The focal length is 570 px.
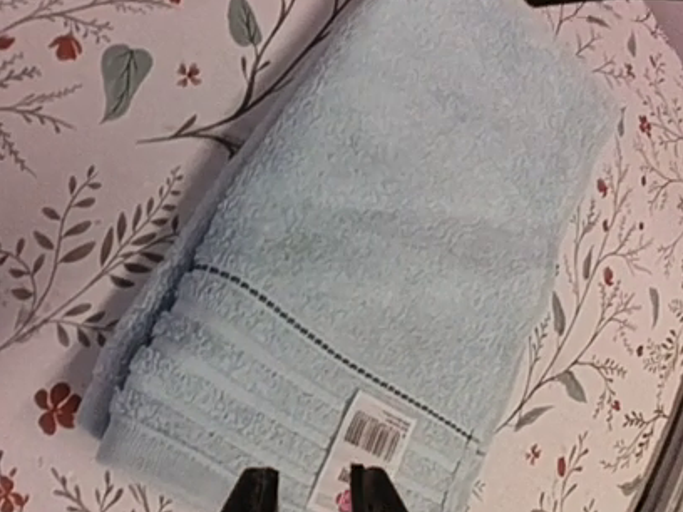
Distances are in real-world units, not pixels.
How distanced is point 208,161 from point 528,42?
0.646ft

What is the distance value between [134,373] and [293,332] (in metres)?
0.06

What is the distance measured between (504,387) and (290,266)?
0.388 ft

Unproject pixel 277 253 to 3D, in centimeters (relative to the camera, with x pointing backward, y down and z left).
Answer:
(-19.3, -0.1, 2.2)

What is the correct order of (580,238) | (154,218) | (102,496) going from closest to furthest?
(102,496) → (154,218) → (580,238)

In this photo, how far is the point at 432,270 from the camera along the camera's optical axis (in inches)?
9.25

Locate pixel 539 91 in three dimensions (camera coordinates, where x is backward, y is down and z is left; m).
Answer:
(-0.294, -0.089, -0.111)

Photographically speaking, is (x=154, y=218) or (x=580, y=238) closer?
(x=154, y=218)

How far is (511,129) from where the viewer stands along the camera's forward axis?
0.28 meters

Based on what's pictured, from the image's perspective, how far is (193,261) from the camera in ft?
0.60

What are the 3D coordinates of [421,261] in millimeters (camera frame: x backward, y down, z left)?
(-233, 3, -33)

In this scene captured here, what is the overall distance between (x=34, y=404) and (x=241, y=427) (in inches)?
2.70

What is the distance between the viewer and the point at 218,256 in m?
0.18

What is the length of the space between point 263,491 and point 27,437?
0.12 metres

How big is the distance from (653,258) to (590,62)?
0.14 metres

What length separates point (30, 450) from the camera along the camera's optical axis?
15.9 centimetres

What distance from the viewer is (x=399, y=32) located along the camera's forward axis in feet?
0.80

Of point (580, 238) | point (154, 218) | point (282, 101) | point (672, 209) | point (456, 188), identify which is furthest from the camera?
point (672, 209)

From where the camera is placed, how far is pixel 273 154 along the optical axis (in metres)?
0.20

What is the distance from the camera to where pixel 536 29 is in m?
0.30

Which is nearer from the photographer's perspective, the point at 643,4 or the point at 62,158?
the point at 62,158

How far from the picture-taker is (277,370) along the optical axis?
0.19 metres

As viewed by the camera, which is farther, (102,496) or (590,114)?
(590,114)
